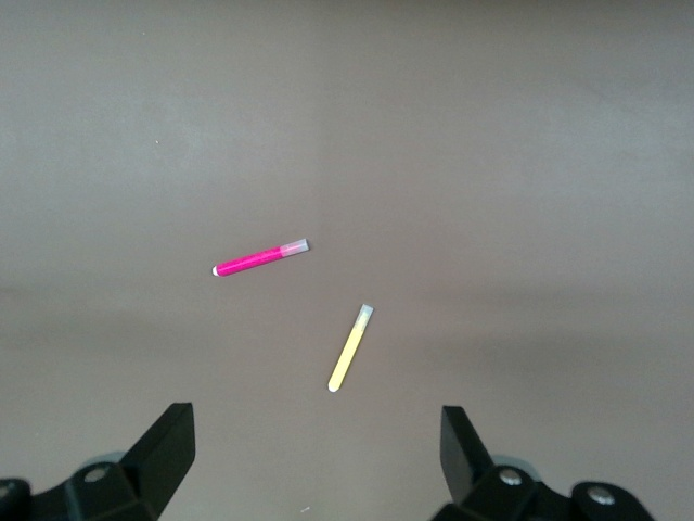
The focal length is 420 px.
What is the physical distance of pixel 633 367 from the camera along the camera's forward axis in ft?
1.91

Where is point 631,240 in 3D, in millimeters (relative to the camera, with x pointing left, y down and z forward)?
(-376, -29, 555)

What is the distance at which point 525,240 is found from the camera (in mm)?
558

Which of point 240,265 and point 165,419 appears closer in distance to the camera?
point 165,419

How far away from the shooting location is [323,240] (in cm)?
56.6

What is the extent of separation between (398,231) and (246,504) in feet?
1.54

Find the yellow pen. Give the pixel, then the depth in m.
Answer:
(349, 347), 0.583 m

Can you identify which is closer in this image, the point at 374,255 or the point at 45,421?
the point at 374,255

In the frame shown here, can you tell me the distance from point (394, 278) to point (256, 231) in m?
0.20

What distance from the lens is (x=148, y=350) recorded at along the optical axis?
596 millimetres

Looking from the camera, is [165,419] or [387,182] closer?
[165,419]

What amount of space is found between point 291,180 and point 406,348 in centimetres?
27.8

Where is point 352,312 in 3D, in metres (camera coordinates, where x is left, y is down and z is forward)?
(-0.004, 0.069, 0.580)

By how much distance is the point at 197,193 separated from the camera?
56.0 centimetres

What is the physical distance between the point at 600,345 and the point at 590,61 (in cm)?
37.5

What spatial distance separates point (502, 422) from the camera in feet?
1.97

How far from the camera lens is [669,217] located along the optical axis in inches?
21.59

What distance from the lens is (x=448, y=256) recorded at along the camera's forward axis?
1.852 ft
